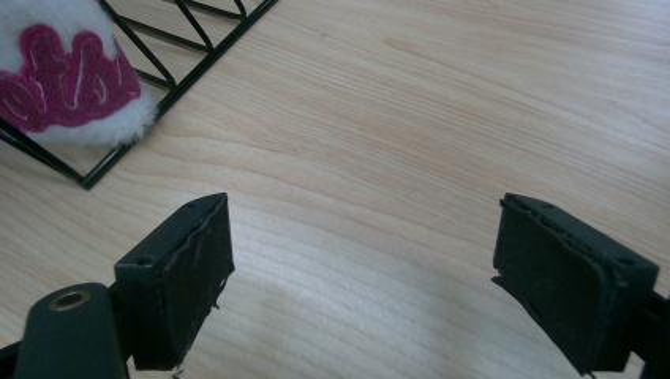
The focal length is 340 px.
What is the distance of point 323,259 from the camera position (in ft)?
0.434

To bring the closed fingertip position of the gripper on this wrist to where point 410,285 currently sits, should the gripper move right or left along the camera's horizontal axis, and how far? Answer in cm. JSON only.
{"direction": "right", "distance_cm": 1.9}

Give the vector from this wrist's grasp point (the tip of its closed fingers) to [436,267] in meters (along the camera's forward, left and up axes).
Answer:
(0.017, -0.030, -0.023)

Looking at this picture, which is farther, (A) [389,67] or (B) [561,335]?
(A) [389,67]

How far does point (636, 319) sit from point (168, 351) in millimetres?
88

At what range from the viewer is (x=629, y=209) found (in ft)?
0.452

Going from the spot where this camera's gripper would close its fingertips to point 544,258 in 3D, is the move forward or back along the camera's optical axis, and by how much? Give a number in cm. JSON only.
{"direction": "back", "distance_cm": 3.4}

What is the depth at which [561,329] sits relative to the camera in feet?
0.244

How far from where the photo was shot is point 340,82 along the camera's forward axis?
179 mm

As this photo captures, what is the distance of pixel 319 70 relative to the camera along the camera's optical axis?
0.604 ft

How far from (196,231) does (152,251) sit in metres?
0.011

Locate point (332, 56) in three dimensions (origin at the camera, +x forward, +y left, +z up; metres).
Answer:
(0.189, 0.001, 0.073)

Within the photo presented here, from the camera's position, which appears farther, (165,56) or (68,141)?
(165,56)

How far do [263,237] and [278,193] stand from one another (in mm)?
21

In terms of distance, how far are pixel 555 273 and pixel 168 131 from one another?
165 millimetres

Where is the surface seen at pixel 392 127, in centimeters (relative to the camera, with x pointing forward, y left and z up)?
(16.3, -2.8, 2.9)

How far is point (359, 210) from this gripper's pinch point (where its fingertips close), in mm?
30

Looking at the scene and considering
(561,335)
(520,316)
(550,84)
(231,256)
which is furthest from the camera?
(550,84)

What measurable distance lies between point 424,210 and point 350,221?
3.1 cm

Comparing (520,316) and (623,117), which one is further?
(623,117)

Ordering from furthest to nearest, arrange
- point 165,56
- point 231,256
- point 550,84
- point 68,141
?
point 165,56 > point 550,84 > point 68,141 > point 231,256

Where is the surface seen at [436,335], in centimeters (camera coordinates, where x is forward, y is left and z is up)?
(11.7, -3.5, -5.0)

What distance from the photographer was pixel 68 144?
0.497 ft

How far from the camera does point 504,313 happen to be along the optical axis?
120mm

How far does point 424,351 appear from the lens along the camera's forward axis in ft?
0.378

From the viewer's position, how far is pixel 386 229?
0.138m

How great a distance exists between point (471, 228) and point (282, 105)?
0.106 metres
